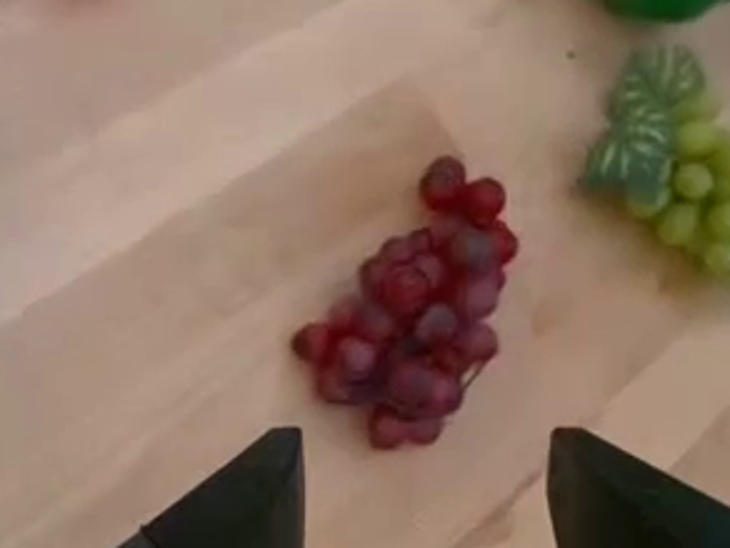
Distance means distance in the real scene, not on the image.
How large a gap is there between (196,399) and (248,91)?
13.8 cm

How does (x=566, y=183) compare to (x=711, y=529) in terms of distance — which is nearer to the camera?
(x=711, y=529)

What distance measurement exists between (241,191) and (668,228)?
8.36 inches

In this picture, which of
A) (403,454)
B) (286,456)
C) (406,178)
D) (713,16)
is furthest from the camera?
(713,16)

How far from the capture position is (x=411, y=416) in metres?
0.331

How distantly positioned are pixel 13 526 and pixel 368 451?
14.4 centimetres

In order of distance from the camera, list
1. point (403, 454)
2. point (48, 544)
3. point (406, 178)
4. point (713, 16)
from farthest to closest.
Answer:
point (713, 16)
point (406, 178)
point (403, 454)
point (48, 544)

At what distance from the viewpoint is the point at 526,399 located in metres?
0.382

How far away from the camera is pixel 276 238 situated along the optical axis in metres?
0.353

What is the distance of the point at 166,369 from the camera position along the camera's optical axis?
324 millimetres

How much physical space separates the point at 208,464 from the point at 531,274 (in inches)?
7.09

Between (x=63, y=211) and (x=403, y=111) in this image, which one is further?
(x=403, y=111)

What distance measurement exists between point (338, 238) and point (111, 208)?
0.098 m

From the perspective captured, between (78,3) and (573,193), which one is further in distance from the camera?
(573,193)

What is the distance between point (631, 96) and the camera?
421mm

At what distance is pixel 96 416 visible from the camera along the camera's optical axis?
310 mm

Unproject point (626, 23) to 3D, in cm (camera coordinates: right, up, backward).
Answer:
(14.3, 13.7, -45.6)

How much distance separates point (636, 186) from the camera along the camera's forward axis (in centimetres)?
39.4

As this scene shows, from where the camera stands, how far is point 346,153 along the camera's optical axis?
0.375 meters

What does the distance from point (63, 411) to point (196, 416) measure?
5.1 cm

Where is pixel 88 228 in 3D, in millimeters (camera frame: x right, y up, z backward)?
(-111, 18, -325)

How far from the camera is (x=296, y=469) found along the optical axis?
0.306 ft

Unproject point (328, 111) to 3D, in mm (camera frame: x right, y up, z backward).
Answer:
(-17, 74, -377)
